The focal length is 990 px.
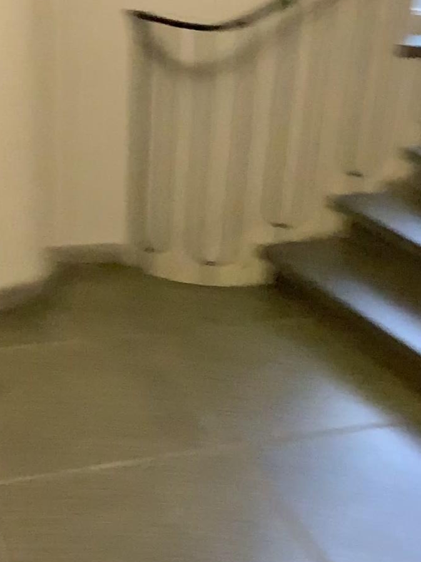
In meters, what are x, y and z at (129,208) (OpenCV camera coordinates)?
(-0.31, -0.28, 3.83)

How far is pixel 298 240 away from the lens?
3.91m

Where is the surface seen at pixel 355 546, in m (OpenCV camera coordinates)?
(0.34, 0.62, 2.28)

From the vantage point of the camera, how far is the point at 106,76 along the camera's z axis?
3.62 meters

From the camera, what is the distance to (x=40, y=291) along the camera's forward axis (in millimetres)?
3512

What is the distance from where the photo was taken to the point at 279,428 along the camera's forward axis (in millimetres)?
2760

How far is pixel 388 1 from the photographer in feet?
13.0

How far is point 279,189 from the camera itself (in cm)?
408

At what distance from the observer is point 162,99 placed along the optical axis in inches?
148

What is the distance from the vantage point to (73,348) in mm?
3137

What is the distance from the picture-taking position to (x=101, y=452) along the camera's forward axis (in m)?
2.58

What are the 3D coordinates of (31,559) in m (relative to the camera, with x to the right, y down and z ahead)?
(-0.39, 0.61, 2.14)
